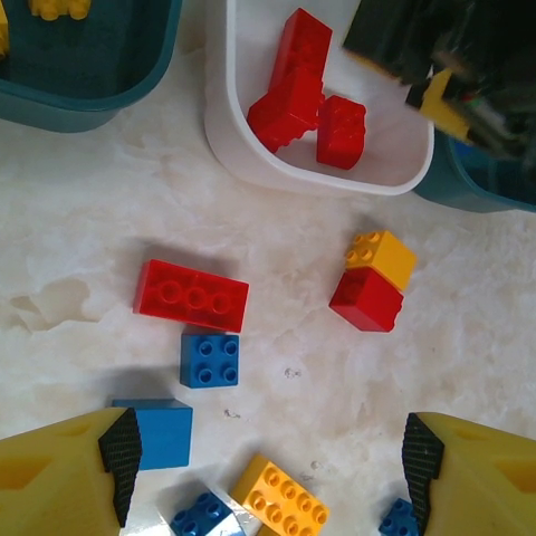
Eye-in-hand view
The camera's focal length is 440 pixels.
Suppose the long red lego seen at (175, 293) and the yellow lego seen at (267, 491) swapped spots. In the image, which side of the yellow lego seen at (267, 491) would the long red lego seen at (175, 293) then be on: right or left?
Answer: Right.
If someone blew on the blue lego seen at (162, 418) from the side facing the middle of the photo, which way would it drift in the image, left or right?
Answer: Left.
Does the blue lego seen at (162, 418) appear somewhere other than right of the photo's centre?
Answer: Yes.
Would the left-right distance between the yellow lego seen at (267, 491) and the long red lego seen at (175, 293) start shrinking if the yellow lego seen at (267, 491) rolled toward the left of the picture?
Answer: Yes.
